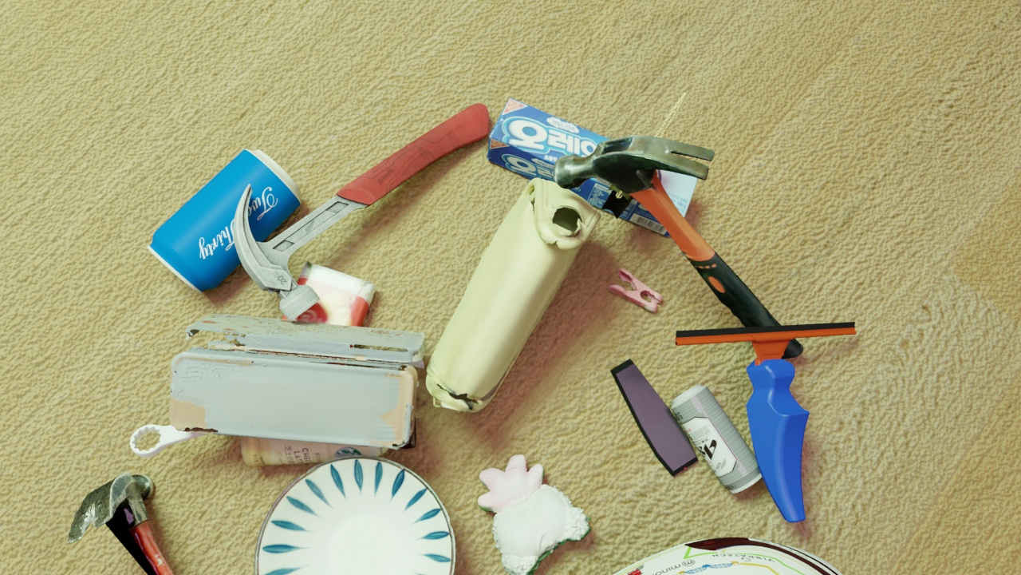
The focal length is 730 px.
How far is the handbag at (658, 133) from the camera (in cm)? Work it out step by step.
Edges: (682, 94), (615, 217)
Real size ≈ 13.0 cm
Size in pixels = sqrt((682 - 615)^2 + (217 - 94)^2) = 140 px
Depth = focal length * real size / size in pixels = 730 * 13.0 / 140 = 67.8 cm
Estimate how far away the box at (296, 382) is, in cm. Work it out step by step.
Edges: (171, 369), (415, 392)
Real size ≈ 22.9 cm
Size in pixels = sqrt((415 - 171)^2 + (392 - 369)^2) = 245 px
Depth = focal length * real size / size in pixels = 730 * 22.9 / 245 = 68.2 cm
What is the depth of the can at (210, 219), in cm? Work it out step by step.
Edges: (172, 272), (281, 167)
Real size ≈ 15.4 cm
Size in pixels = sqrt((281 - 172)^2 + (272 - 167)^2) = 151 px
Depth = focal length * real size / size in pixels = 730 * 15.4 / 151 = 74.5 cm
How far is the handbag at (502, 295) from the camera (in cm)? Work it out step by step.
Edges: (568, 190), (439, 407)
Real size ≈ 24.3 cm
Size in pixels = sqrt((568 - 439)^2 + (407 - 190)^2) = 252 px
Depth = focal length * real size / size in pixels = 730 * 24.3 / 252 = 70.4 cm
